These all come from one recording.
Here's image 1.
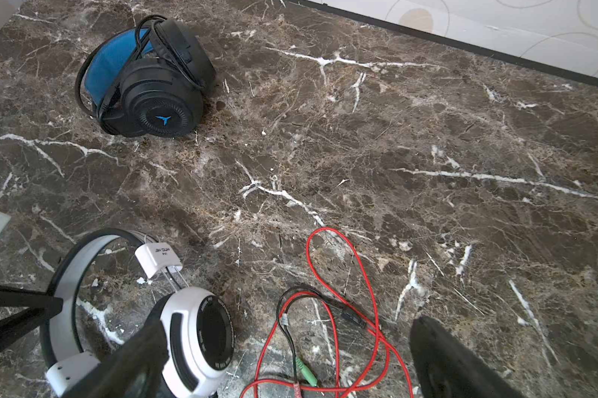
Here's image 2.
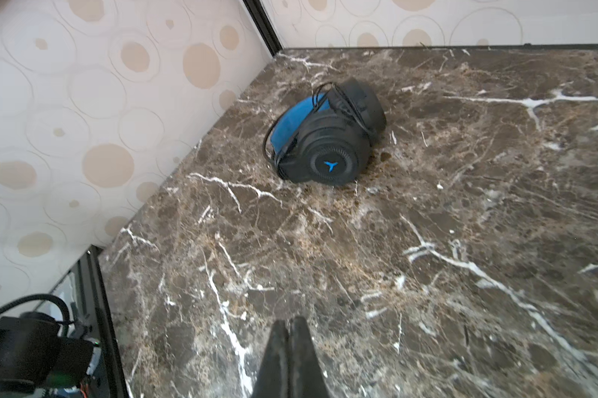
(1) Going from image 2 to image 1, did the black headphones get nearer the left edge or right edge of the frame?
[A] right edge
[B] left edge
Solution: B
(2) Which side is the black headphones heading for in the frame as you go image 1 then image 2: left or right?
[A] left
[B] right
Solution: B
